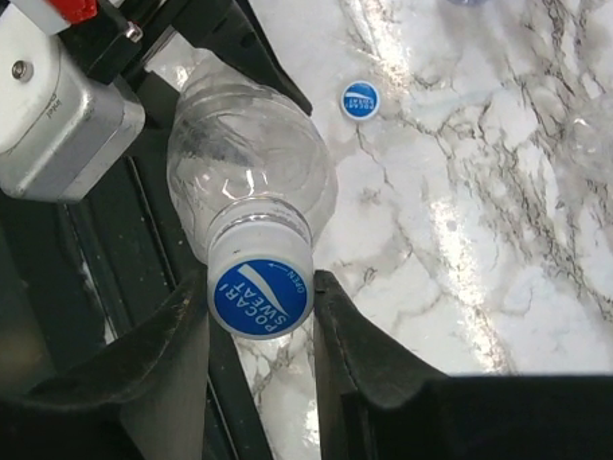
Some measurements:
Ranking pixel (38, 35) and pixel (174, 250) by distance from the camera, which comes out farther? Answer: Pixel (174, 250) is further away.
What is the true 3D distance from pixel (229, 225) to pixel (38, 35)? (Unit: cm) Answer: approx 7.1 cm
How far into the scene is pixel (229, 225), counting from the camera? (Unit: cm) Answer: Roughly 14.3 cm.
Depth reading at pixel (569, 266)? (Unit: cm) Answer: About 40.7 cm from the camera.
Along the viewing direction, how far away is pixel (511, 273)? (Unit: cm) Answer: Maybe 41.2 cm.
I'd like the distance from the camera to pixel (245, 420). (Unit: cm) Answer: 45.3 cm from the camera.
